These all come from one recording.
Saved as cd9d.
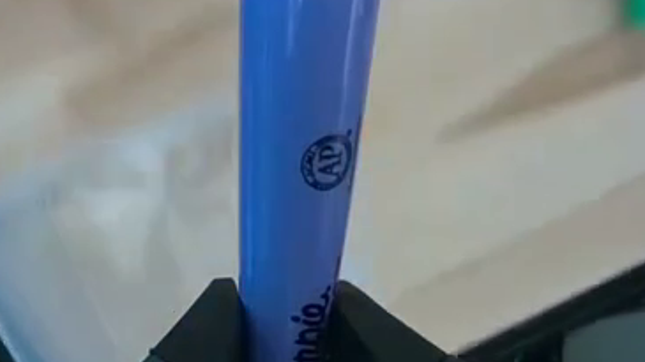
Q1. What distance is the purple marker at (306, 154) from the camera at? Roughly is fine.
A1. 7 cm

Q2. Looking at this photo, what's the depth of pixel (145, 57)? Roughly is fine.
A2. 25 cm

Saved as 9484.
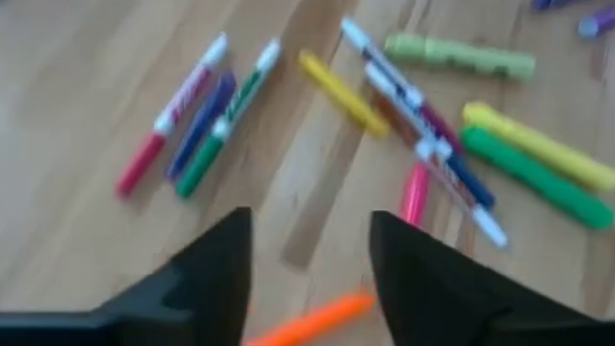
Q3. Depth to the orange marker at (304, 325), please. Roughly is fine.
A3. 25 cm

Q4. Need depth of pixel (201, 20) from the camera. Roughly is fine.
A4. 32 cm

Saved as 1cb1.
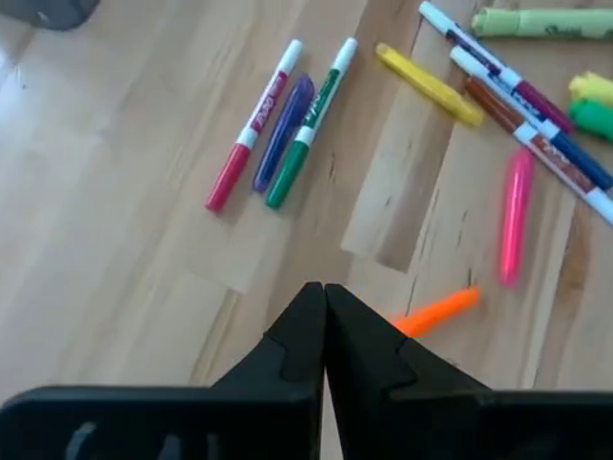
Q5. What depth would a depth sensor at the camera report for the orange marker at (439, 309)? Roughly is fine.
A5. 24 cm

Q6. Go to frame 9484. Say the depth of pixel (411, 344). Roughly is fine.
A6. 9 cm

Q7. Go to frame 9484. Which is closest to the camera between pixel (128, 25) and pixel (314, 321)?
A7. pixel (314, 321)

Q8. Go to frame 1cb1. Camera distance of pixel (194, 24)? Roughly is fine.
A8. 30 cm

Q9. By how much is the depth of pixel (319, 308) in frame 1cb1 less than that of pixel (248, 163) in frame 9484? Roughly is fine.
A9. 20 cm

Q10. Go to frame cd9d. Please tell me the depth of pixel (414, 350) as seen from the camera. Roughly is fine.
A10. 8 cm

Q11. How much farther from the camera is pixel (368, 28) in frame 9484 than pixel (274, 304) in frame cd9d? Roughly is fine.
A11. 26 cm

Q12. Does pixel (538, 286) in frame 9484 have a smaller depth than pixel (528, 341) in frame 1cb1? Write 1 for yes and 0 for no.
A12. 0

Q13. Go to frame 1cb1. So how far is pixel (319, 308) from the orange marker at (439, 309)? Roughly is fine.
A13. 18 cm

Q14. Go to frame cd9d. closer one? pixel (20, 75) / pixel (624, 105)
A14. pixel (20, 75)

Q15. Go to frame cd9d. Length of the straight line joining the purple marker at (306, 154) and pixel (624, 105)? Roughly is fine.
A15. 28 cm

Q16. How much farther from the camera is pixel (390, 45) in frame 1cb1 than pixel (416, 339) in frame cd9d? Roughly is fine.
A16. 22 cm

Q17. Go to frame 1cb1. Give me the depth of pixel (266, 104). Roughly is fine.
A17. 28 cm

